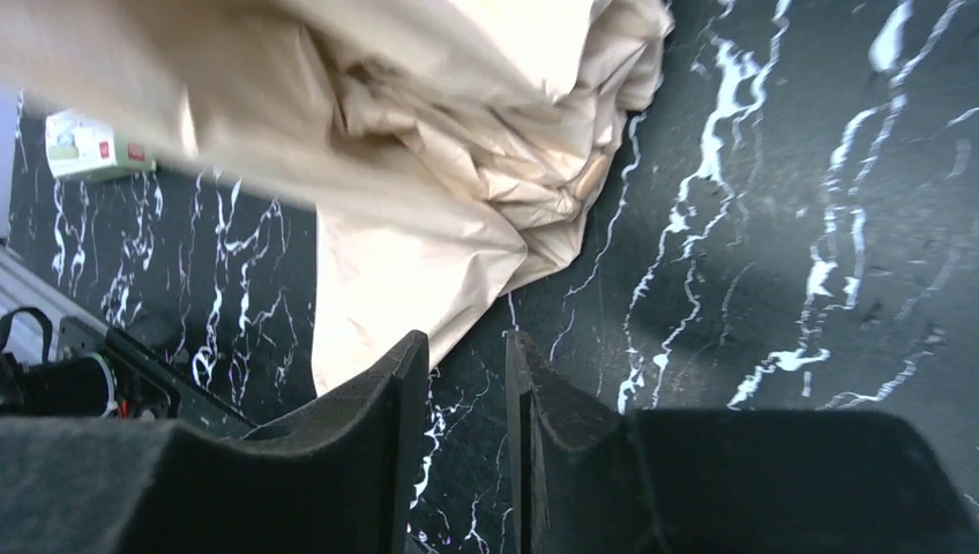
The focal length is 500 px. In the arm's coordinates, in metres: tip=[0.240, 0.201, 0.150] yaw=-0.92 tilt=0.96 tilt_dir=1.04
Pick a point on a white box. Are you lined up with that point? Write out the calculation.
White box: pixel (92, 155)
Going straight down, the gripper lands at: (592, 312)
Gap right in the picture ≈ -0.417 m
Gap up in the picture ≈ 0.124 m
Picture right, in the arm's axes = (cos(yaw), sin(yaw)) = (cos(-0.92), sin(-0.92)) = (0.606, -0.796)
Picture up, in the arm's axes = (-sin(yaw), cos(yaw)) = (0.796, 0.606)
Move = gap right · picture right + gap up · picture up = -0.417 · (0.606, -0.796) + 0.124 · (0.796, 0.606) = (-0.154, 0.407) m
New position = tip + move = (0.240, 0.201) + (-0.154, 0.407) = (0.086, 0.608) m
Distance to move = √((-0.154)² + 0.407²) = 0.435 m
Lined up (within 0.02 m)? 0.435 ≥ 0.02, so no
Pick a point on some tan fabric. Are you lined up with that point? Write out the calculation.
Tan fabric: pixel (419, 115)
Going straight down, the gripper lands at: (592, 312)
Gap right in the picture ≈ -0.048 m
Gap up in the picture ≈ 0.087 m
Picture right, in the arm's axes = (cos(yaw), sin(yaw)) = (cos(-0.92), sin(-0.92)) = (0.606, -0.796)
Picture up, in the arm's axes = (-sin(yaw), cos(yaw)) = (0.796, 0.606)
Move = gap right · picture right + gap up · picture up = -0.048 · (0.606, -0.796) + 0.087 · (0.796, 0.606) = (0.040, 0.091) m
New position = tip + move = (0.240, 0.201) + (0.040, 0.091) = (0.280, 0.292) m
Distance to move = √(0.040² + 0.091²) = 0.099 m
Lined up (within 0.02 m)? 0.099 ≥ 0.02, so no
